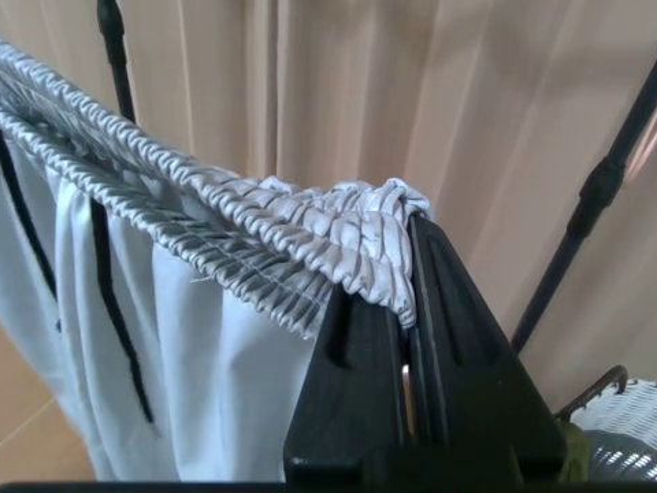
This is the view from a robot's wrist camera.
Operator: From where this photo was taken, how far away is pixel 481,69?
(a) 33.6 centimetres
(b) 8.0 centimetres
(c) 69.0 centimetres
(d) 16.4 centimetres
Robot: (c) 69.0 centimetres
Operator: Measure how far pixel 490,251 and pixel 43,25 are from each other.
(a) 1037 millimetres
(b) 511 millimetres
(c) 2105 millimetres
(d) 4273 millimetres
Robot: (a) 1037 millimetres
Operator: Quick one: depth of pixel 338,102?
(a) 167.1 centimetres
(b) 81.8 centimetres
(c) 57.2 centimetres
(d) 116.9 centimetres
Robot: (b) 81.8 centimetres
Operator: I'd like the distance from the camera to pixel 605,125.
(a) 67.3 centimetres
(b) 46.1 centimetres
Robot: (a) 67.3 centimetres
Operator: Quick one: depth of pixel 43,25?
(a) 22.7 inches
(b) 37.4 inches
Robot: (b) 37.4 inches
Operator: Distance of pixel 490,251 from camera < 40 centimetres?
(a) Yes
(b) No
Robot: (b) No
